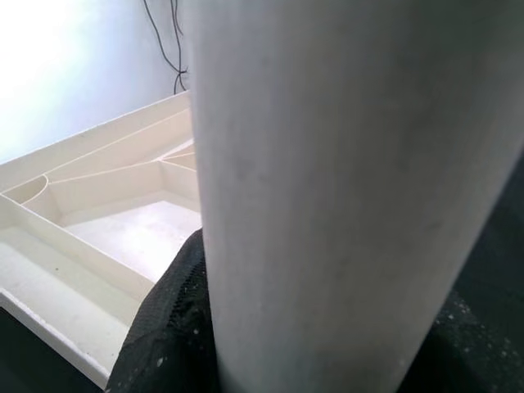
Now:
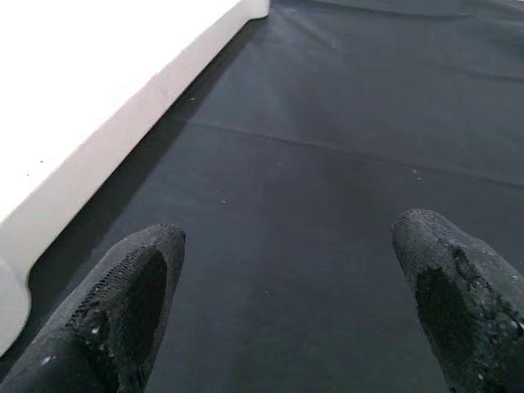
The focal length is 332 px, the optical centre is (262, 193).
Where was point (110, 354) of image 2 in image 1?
on the gripper
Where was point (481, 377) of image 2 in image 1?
on the gripper
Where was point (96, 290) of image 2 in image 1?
on the gripper
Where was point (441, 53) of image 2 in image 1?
out of view
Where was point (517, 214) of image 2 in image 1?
out of view
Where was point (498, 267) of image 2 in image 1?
on the gripper
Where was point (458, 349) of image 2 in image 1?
on the gripper
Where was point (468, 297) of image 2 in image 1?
on the gripper
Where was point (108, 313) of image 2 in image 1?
on the gripper
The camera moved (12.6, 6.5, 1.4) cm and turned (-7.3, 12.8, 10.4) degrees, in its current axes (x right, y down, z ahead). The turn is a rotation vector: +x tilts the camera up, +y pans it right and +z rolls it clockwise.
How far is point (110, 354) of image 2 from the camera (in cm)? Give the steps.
In image 1: it moves with the camera, so can't triangulate
Depth ≈ 6.1 cm
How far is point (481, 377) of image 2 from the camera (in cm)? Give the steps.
In image 1: it moves with the camera, so can't triangulate
Depth ≈ 6.3 cm
